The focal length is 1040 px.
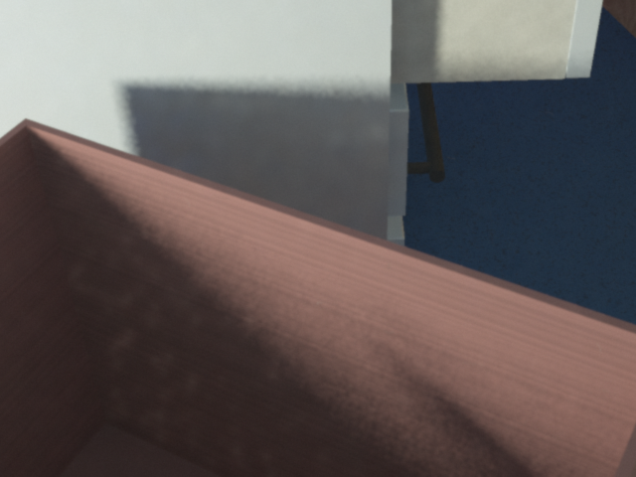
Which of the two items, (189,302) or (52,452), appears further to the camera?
(52,452)

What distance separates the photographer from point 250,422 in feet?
1.75

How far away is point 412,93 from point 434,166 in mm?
181

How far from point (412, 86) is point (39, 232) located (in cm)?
44.9

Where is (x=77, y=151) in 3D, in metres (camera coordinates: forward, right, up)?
(0.465, -0.108, 0.039)

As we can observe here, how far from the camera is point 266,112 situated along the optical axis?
51.9cm

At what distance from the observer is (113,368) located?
57.1cm

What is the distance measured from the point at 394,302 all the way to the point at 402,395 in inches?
2.18

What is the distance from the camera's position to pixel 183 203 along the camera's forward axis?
0.45 meters

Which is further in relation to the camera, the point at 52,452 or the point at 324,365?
the point at 52,452

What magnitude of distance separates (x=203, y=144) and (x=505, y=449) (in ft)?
0.71

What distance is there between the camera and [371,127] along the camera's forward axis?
526mm

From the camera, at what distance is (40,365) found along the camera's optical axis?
0.54 metres

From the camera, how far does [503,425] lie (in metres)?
0.43

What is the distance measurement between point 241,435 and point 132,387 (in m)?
0.07

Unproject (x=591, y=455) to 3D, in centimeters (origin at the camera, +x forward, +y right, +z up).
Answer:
(41.7, 11.0, -8.7)

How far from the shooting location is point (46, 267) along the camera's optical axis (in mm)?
518

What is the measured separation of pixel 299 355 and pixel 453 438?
0.259ft

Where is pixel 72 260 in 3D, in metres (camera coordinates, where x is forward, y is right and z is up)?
(0.524, -0.124, -0.011)

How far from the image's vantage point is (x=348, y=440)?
1.636 ft
